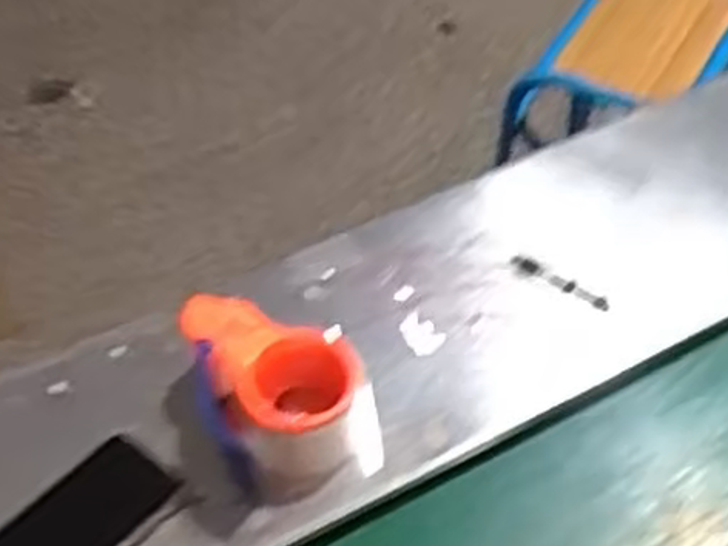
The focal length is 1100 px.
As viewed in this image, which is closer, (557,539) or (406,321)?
(557,539)

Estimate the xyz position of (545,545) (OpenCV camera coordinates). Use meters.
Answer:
(0.134, 0.203, 0.805)

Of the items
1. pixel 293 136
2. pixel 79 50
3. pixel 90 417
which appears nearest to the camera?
pixel 90 417

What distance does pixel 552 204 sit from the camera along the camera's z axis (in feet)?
3.239

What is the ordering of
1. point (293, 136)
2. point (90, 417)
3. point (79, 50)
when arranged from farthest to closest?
point (79, 50)
point (293, 136)
point (90, 417)

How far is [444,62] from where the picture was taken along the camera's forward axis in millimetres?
2265

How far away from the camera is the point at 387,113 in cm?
218.5

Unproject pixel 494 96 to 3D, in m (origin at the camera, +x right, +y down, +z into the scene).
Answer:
(0.257, -0.343, 2.177)

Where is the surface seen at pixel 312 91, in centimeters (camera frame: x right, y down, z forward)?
(-8.5, -33.4, 215.5)

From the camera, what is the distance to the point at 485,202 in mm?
991

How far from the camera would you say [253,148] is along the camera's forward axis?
2.108 metres

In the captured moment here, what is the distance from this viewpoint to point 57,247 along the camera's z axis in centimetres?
197.8

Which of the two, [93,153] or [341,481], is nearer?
[341,481]

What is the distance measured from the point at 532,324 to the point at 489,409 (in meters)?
0.091

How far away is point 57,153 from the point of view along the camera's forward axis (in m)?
2.186

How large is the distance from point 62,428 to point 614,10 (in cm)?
103.3

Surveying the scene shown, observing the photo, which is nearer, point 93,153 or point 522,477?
point 522,477

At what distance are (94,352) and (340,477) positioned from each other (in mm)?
229

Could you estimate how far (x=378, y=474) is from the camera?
33.23 inches

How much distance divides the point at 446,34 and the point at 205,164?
1.832 feet

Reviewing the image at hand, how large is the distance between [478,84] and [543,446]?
1.459 metres

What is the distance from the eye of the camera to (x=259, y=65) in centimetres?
233.1

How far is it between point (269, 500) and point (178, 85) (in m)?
1.573
